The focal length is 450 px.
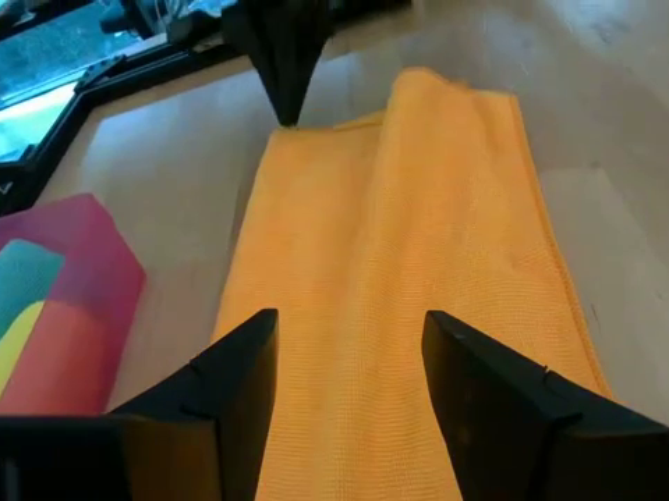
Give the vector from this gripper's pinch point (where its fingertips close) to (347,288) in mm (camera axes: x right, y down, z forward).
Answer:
(2, 1, 143)

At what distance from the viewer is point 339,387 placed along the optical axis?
0.706ft

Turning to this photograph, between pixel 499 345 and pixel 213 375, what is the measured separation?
0.170 ft

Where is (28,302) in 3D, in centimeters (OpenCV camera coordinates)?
(-19.8, 3.4, 28.1)

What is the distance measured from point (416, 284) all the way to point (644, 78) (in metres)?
0.21

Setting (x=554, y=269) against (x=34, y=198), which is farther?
(x=34, y=198)

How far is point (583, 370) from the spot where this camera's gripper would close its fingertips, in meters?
0.13

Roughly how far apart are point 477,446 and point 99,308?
0.823 ft

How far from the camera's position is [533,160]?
0.28 meters

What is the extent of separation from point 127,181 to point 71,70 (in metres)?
3.48

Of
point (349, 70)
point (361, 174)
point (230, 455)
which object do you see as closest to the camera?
point (230, 455)

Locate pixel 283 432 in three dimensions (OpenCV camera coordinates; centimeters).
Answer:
(-2.4, 8.6, 21.0)

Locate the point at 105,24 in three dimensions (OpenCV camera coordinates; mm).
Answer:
(-1290, -1273, 2470)

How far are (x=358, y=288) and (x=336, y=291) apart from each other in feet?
0.06

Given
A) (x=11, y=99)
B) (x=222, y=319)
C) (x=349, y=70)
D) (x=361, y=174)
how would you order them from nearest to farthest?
1. (x=222, y=319)
2. (x=361, y=174)
3. (x=349, y=70)
4. (x=11, y=99)

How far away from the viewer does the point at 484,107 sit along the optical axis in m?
0.32

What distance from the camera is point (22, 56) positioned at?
3100 millimetres

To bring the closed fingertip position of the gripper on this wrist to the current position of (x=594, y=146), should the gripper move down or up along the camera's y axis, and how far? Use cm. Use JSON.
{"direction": "up", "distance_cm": 8.1}

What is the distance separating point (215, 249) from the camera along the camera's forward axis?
31.3cm

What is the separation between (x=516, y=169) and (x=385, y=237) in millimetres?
92

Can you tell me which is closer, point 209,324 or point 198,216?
point 209,324

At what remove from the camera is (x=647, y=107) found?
278 mm

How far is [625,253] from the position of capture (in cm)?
22.1

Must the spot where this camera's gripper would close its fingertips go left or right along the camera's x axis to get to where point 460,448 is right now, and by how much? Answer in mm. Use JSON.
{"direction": "right", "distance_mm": 18}

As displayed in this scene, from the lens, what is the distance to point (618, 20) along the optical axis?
1.128 ft

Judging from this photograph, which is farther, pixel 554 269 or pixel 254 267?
pixel 254 267

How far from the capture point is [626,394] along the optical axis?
0.18 m
